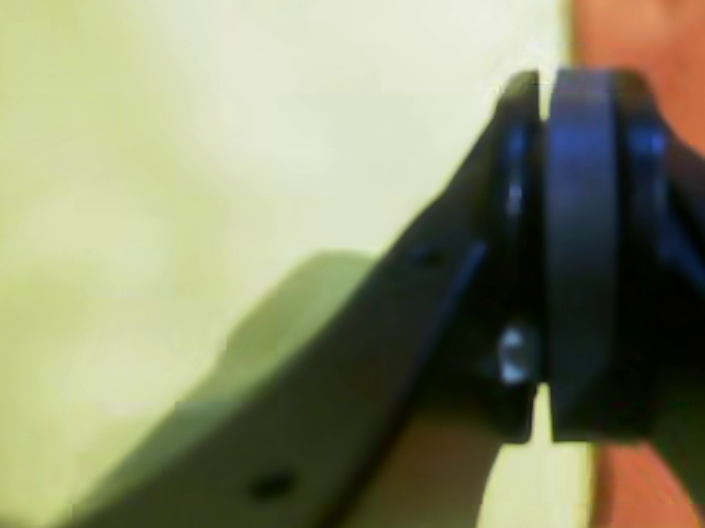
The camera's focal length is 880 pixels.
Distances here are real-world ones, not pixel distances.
> What's the as-the-crow-flies distance from the spot at pixel <530, 281> to the spot at pixel <607, 246>?
0.4 inches
> Checking: how far is the spot at pixel <530, 281> from my camera right now?
3.8 inches
> Which of the two, the spot at pixel <217, 382> or the spot at pixel <607, 246>, is further from the camera?
the spot at pixel <217, 382>
> Where along the depth axis is the spot at pixel <432, 172>, counting from the camera?
7.3 inches
> Range to the spot at pixel <188, 251>?
6.7 inches
